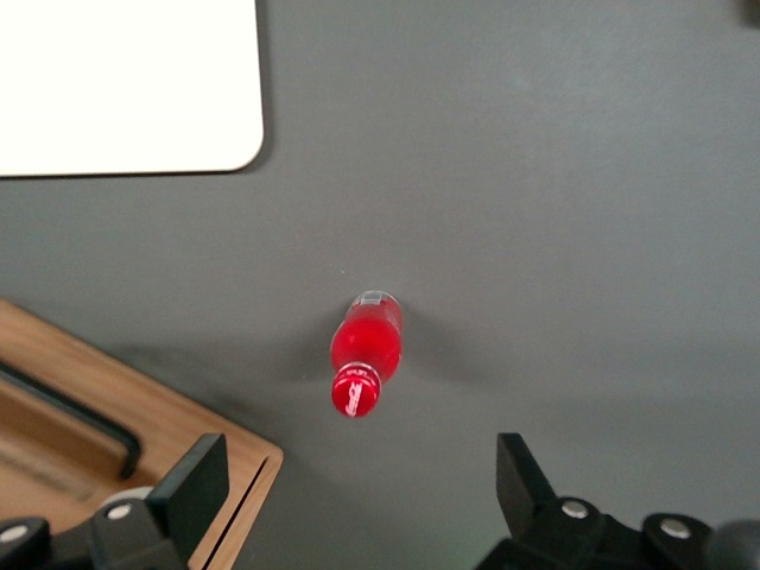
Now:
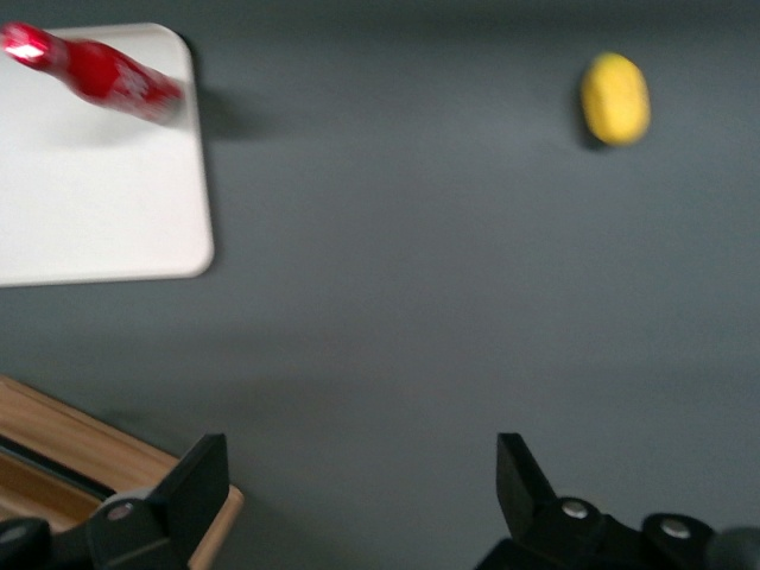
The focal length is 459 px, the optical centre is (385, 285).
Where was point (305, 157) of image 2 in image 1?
[387, 21]
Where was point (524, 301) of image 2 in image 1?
[649, 219]
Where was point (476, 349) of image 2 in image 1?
[586, 279]
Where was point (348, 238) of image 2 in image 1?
[436, 129]
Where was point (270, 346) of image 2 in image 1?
[328, 267]
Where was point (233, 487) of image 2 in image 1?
[273, 446]
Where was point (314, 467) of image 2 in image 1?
[374, 423]
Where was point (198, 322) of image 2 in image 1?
[240, 233]
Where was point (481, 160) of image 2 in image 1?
[610, 34]
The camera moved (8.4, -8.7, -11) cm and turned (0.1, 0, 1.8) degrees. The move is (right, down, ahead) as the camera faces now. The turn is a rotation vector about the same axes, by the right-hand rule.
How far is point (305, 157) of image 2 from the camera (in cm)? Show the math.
Same point in image 1: (387, 21)
Lens distortion: small
With the camera's turn undone = (387, 21) rotated by (-0.1, 0, -1.8) degrees = (379, 22)
Disparity in y = 22 − 157 = -135 px
Pixels from centre = 22 − 285 = -263 px
Depth = (focal length × move down − pixels from centre × move ahead) / disparity = (459 × (-8.7) − (-263) × (-11)) / (-135) = (-3993.3 − 2893) / (-135) = -6886.3 / (-135) = 51.0 cm
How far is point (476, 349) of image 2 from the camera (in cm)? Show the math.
Same point in image 1: (586, 279)
Lens distortion: small
With the camera's turn undone = (586, 279) rotated by (-0.1, 0, -1.8) degrees = (586, 273)
Disparity in x = 586 − 476 = 110 px
Pixels from centre = 586 − 385 = 201 px
Depth = (focal length × move right − pixels from centre × move ahead) / disparity = (459 × 8.4 − 201 × (-11)) / 110 = (3855.6 − (-2211)) / 110 = 6066.6 / 110 = 55.2 cm
